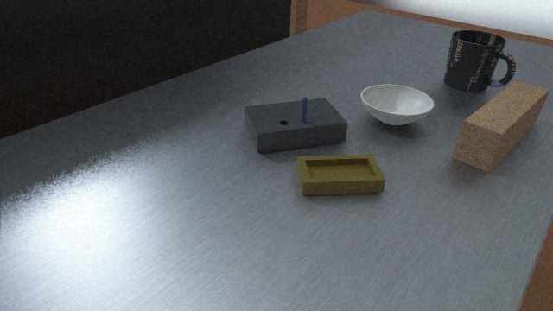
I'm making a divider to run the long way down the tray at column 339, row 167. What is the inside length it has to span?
0.068 metres
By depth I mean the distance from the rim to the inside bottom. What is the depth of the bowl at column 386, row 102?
0.027 metres
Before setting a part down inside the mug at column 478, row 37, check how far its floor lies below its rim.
0.072 metres
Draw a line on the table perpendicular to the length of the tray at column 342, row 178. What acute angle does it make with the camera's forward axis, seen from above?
5°
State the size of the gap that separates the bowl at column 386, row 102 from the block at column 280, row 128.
0.040 metres
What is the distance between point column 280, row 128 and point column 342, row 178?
0.104 metres
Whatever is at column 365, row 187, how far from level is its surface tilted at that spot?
90°
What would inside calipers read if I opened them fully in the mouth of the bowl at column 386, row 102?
0.090 metres
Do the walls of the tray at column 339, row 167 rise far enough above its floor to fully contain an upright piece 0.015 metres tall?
no
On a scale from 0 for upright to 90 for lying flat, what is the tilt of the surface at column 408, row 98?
42°
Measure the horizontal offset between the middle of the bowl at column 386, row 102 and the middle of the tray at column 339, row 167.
0.168 metres
